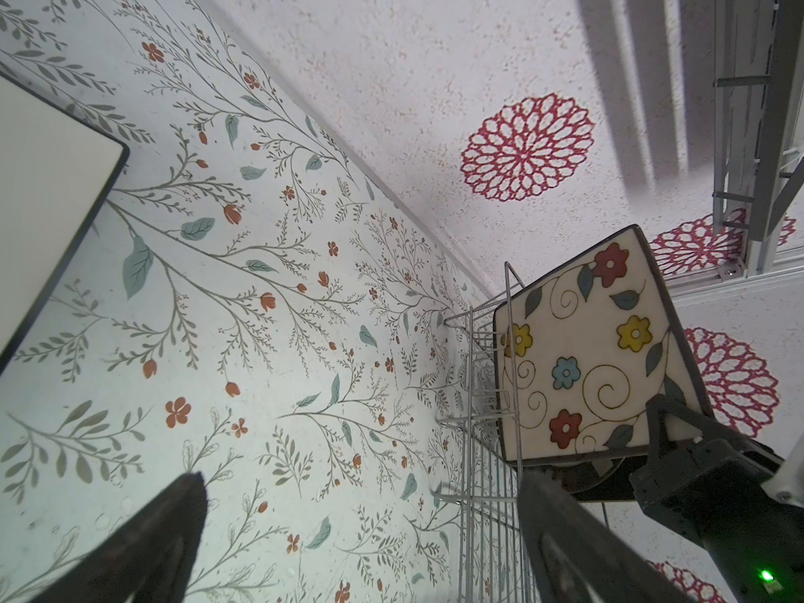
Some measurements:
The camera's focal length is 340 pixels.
**Compute the distance between the fingertips and the flower-painted plate @ column 582, row 360. (Unit: cm) Digits only.**
36.0

